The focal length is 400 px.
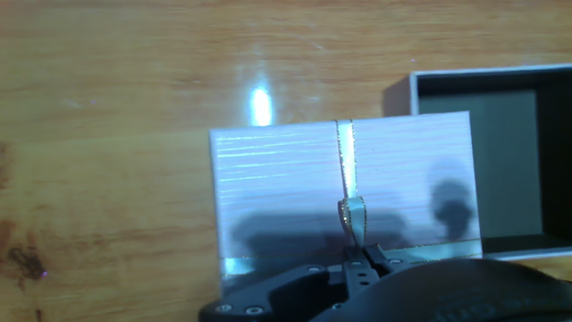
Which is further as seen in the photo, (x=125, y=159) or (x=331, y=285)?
(x=125, y=159)

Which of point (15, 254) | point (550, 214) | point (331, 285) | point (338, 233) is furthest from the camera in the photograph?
point (550, 214)

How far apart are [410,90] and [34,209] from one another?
323 millimetres

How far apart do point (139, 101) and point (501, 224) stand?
0.344 meters

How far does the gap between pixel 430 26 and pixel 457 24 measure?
0.026 meters

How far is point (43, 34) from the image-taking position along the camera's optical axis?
0.346m

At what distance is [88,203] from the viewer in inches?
13.70

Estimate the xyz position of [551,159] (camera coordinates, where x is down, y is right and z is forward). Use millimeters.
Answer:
(-3, 230, 359)

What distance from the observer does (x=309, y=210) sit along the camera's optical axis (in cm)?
17.6

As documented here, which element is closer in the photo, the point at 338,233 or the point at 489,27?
the point at 338,233

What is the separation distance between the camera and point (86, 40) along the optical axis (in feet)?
1.145

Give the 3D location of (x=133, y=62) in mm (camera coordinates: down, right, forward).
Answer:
(-87, -137, 352)

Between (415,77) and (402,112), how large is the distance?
0.104 feet

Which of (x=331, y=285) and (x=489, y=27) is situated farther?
(x=489, y=27)

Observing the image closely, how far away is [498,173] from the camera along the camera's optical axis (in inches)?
14.71

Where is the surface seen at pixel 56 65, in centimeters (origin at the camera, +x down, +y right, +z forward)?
(-8.3, -20.1, 34.7)

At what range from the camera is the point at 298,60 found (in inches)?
14.31

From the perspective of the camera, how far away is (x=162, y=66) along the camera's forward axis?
1.161 feet

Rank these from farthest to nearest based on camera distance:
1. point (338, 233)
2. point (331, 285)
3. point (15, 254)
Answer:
point (15, 254) → point (338, 233) → point (331, 285)

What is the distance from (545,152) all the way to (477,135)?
61mm

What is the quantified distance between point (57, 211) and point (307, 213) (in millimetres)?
268

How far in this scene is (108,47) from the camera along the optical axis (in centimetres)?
35.0

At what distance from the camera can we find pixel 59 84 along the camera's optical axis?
347 millimetres
